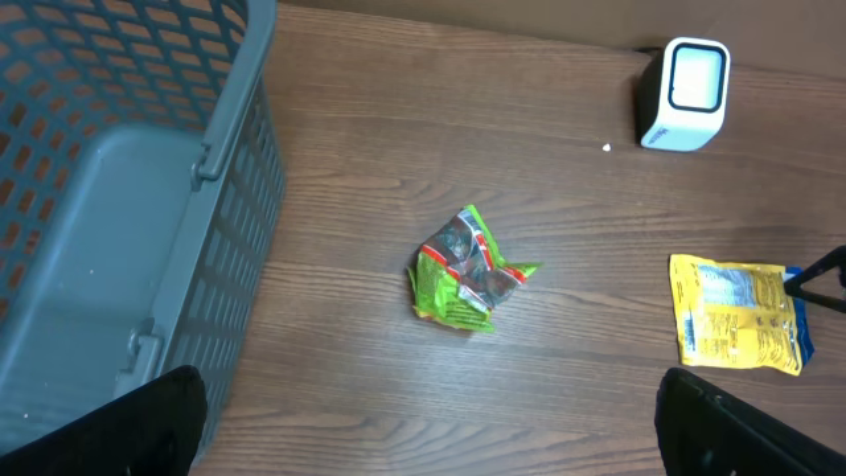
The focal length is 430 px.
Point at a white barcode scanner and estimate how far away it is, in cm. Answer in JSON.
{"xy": [682, 87], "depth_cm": 54.5}
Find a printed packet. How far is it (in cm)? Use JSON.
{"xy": [742, 324], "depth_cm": 53.2}
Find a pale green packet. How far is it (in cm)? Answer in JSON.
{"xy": [465, 278], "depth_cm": 48.3}
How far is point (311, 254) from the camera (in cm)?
51.8
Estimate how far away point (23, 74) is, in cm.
39.6
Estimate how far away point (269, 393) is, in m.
0.471
